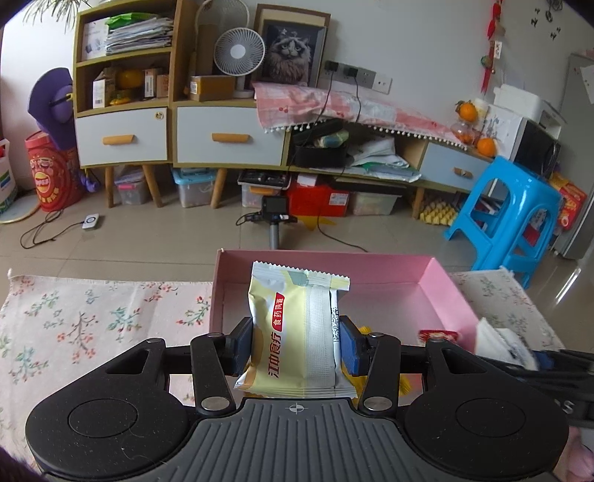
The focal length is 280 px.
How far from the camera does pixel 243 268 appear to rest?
272mm

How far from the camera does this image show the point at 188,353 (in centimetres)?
8.9

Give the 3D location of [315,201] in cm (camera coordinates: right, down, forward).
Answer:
(6.4, -20.7, 102.7)

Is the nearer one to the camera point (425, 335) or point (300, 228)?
point (425, 335)

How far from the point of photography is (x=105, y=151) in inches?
28.99

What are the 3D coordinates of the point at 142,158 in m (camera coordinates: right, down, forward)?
(-0.529, -0.331, 0.794)

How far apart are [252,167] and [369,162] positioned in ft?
1.40

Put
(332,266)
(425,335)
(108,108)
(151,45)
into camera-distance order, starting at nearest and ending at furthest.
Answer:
1. (425,335)
2. (332,266)
3. (151,45)
4. (108,108)

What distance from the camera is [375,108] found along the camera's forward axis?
0.88 metres

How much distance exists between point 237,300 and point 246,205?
0.82 m

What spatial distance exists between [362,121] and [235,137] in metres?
0.44

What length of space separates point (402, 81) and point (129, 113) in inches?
43.87

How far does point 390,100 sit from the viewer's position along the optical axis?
1.06 m

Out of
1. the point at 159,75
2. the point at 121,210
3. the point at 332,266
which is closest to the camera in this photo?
the point at 332,266

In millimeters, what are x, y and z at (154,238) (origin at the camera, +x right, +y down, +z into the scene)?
(-477, -59, 835)

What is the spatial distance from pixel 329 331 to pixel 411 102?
130.1cm

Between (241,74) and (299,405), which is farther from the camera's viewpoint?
(241,74)

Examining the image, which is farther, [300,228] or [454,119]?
[454,119]

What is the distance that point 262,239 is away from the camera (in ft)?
3.00

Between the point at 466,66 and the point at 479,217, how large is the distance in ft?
2.56

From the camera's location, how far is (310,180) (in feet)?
3.25

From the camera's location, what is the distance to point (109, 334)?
8.28 inches

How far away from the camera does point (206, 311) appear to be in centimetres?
25.6
